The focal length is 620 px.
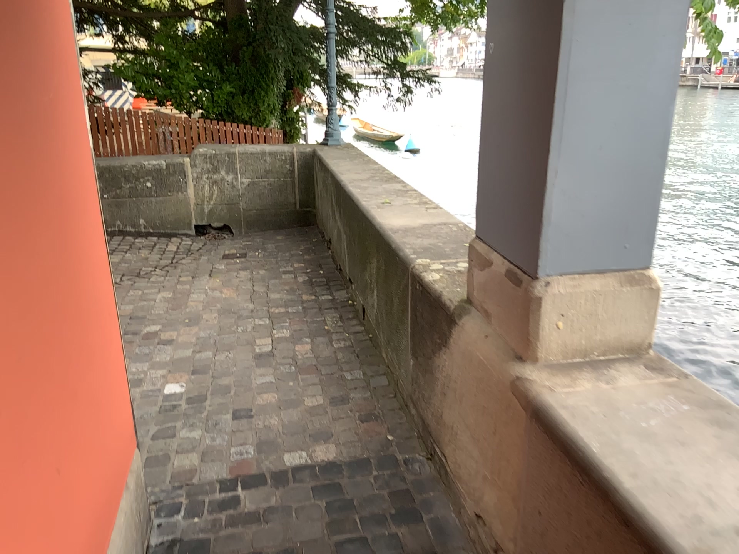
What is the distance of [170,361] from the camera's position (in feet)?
10.5

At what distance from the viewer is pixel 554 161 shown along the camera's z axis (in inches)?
55.4

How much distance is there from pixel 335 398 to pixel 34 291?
180cm

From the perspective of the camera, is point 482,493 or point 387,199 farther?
point 387,199

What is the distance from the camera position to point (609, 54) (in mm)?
1346

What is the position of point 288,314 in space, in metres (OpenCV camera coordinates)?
(-0.46, 0.23, 3.83)

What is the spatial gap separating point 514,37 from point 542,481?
3.47 ft

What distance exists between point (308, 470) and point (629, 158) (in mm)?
1522

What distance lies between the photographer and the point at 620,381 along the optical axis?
1.47m

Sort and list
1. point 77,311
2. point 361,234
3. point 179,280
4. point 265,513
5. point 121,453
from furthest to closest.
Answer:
point 179,280
point 361,234
point 265,513
point 121,453
point 77,311

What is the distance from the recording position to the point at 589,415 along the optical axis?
131 centimetres

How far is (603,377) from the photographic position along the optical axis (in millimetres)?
1481

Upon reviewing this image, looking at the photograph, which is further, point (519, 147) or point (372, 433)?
point (372, 433)

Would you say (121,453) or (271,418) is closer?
(121,453)

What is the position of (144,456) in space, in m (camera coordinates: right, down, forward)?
(-0.81, 0.66, 2.28)

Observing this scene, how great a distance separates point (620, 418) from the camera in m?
1.30

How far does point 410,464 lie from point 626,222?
124 cm

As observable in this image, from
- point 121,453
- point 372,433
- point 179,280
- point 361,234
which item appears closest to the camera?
point 121,453

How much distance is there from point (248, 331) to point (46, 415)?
2422 millimetres

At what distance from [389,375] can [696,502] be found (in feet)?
6.34

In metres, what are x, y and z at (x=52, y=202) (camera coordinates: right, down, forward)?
(-0.65, -0.16, 1.28)

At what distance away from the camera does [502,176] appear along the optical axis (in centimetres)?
161

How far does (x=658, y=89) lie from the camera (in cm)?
139
